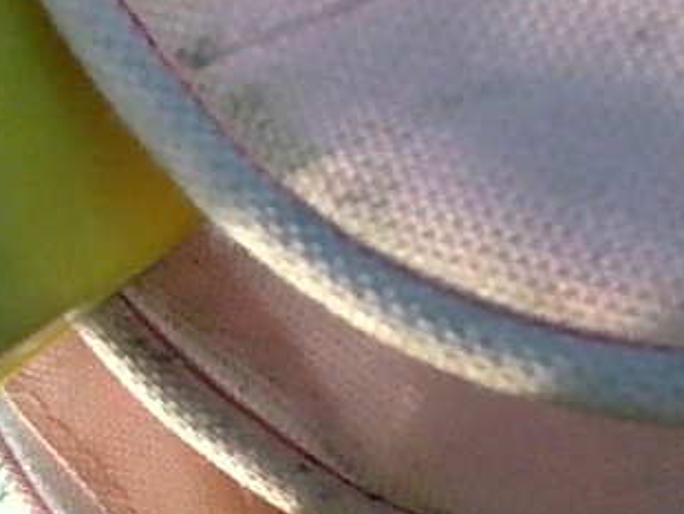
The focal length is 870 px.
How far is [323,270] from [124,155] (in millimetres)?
17

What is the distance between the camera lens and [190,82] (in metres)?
0.066

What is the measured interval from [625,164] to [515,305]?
1.3 cm

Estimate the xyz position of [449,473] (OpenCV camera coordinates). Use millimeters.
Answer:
(9, 18, 71)

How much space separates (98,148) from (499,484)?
41mm

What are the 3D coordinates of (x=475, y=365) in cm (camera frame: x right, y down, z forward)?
(1.0, 0.8, 6.2)

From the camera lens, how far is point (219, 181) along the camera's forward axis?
0.065 meters

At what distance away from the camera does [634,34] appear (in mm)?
62

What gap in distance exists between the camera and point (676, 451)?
6.4 centimetres

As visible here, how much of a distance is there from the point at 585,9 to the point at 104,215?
0.038 metres

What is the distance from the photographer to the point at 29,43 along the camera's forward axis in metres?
0.060

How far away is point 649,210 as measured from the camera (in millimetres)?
61

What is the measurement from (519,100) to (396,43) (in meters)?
0.010

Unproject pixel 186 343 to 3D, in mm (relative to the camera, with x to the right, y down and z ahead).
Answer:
(-14, 8, 78)

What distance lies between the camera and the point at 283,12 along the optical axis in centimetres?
6.7

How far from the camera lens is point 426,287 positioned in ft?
0.207

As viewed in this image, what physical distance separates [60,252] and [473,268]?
2.8 centimetres

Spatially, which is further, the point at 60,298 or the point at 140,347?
the point at 140,347

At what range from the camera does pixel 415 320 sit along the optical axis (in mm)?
63
